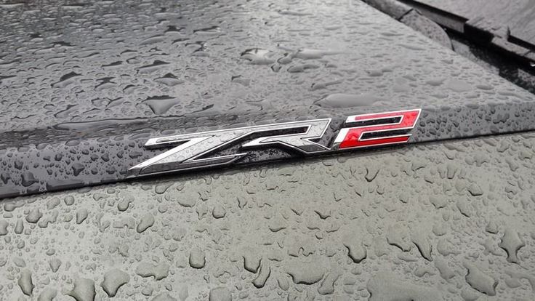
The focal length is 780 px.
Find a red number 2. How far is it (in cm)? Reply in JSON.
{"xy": [376, 129], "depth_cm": 49.7}
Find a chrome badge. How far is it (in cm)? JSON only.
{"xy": [275, 137], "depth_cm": 47.9}
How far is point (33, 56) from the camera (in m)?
0.565
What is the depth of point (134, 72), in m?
0.544
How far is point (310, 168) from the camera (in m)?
0.480
